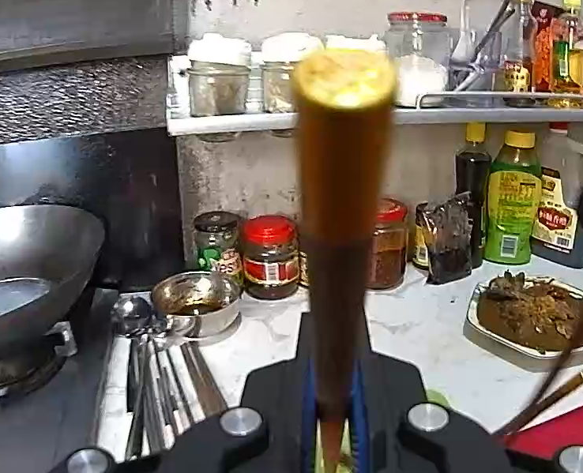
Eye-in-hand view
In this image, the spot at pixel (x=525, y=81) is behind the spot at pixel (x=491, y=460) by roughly 603 millimetres.
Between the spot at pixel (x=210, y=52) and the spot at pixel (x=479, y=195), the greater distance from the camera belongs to the spot at pixel (x=479, y=195).
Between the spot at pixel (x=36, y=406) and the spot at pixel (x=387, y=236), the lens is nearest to the spot at pixel (x=36, y=406).
